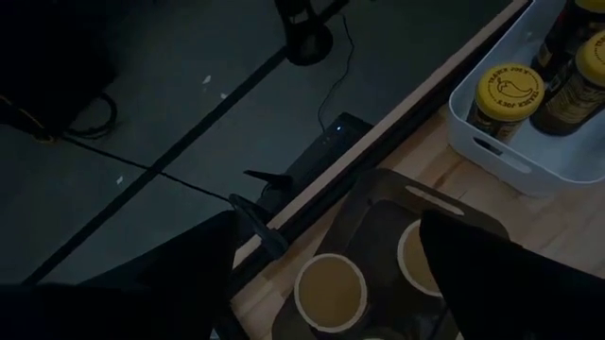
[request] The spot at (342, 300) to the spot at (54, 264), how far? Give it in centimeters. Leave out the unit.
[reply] 190
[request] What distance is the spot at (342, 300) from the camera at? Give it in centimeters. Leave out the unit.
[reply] 23
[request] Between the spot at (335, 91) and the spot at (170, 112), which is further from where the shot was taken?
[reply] spot at (170, 112)
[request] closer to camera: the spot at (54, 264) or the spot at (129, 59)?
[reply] spot at (54, 264)
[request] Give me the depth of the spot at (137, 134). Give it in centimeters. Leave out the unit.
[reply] 171
